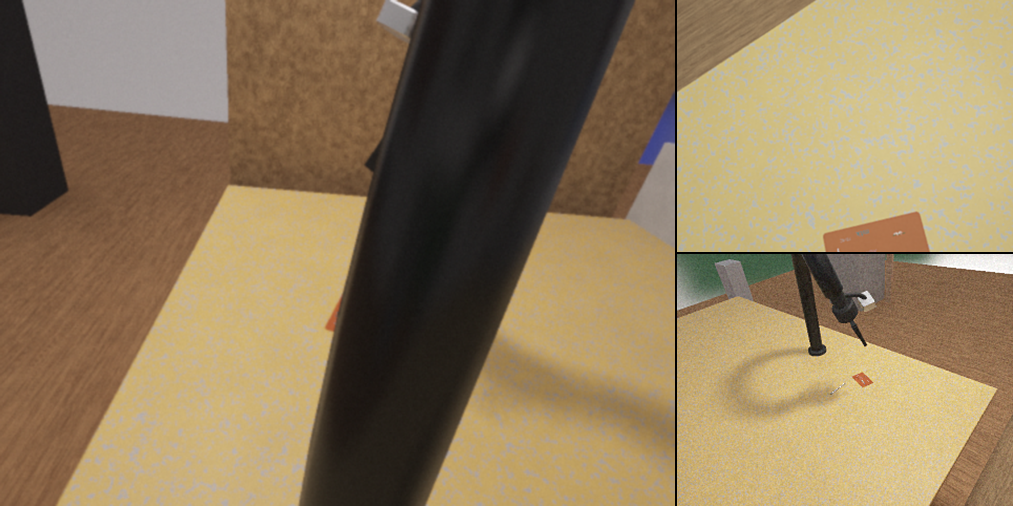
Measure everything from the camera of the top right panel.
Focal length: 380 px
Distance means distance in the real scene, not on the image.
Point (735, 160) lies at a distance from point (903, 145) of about 161 mm.
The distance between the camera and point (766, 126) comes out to 368 mm.
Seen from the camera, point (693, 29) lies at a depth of 1465 mm.
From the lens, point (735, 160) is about 365 mm away.
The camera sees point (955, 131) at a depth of 328 mm.
